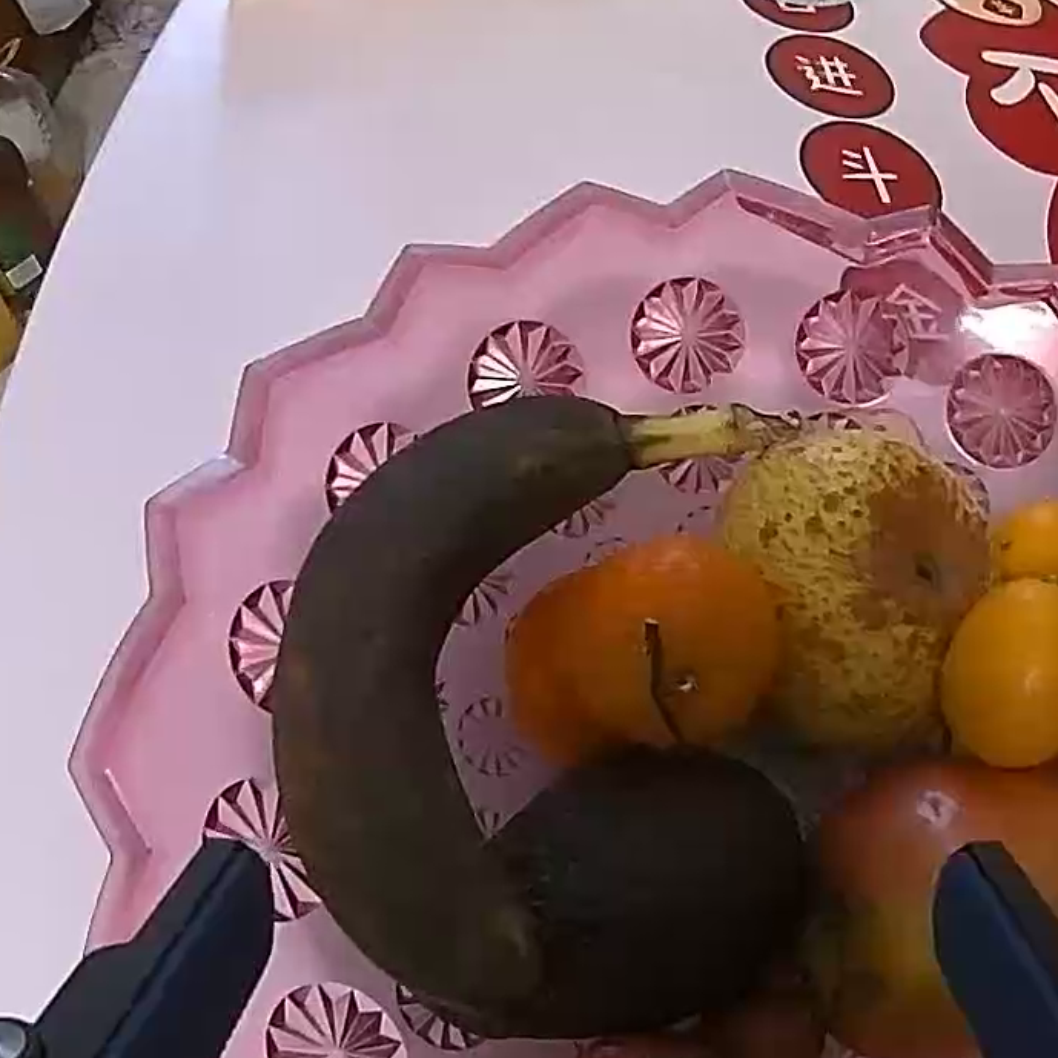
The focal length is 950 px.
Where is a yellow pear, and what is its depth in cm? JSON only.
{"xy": [845, 591], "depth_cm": 18.1}
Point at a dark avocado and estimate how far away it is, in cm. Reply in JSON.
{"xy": [664, 865], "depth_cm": 16.7}
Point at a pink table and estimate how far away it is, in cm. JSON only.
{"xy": [369, 177], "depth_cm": 31.3}
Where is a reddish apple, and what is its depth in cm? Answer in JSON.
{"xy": [900, 905], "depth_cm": 15.5}
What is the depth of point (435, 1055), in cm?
17.3
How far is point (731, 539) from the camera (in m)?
0.201
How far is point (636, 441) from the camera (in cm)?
20.6
